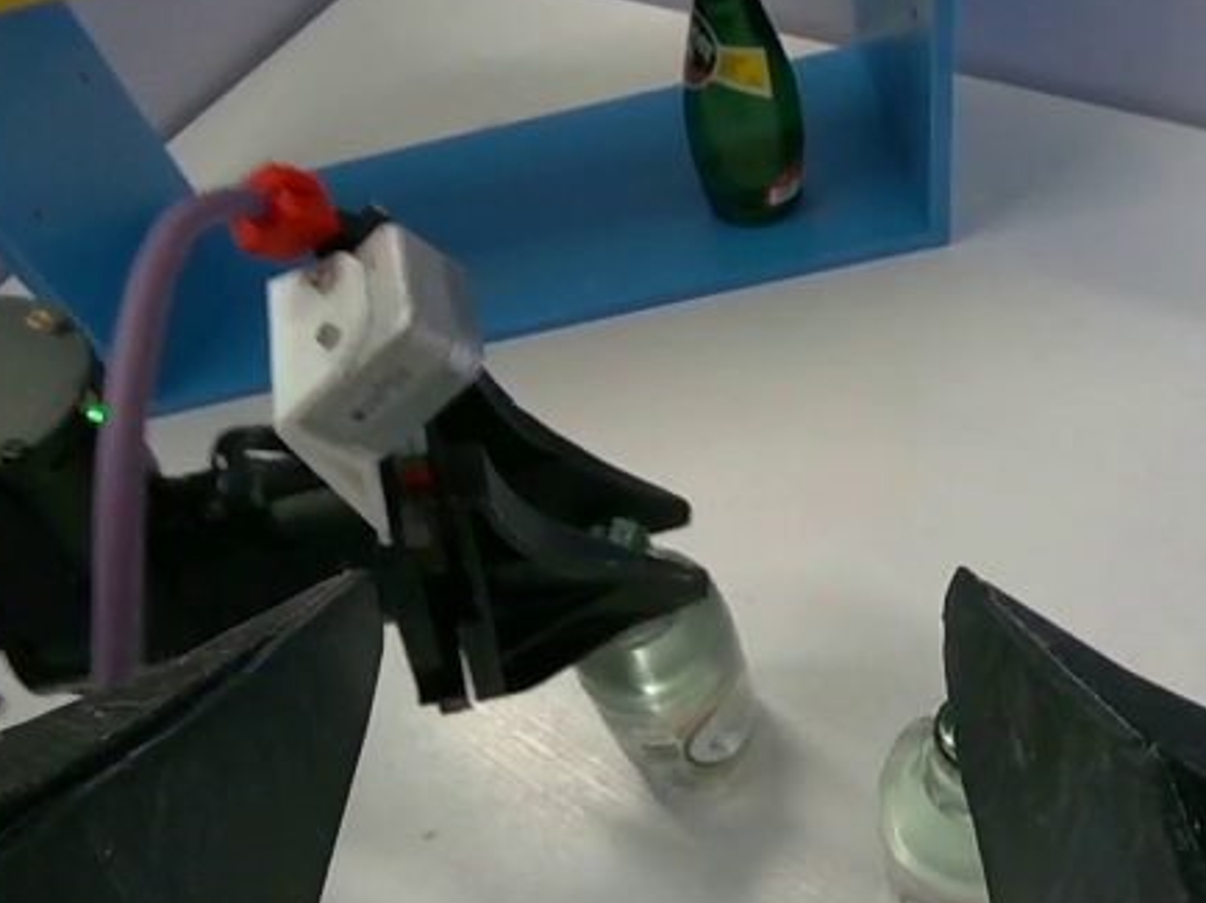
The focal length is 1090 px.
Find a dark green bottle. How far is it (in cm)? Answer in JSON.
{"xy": [743, 109], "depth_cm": 60.6}
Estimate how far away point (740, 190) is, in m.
0.654
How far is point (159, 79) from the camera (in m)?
0.857
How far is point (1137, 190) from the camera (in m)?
0.656
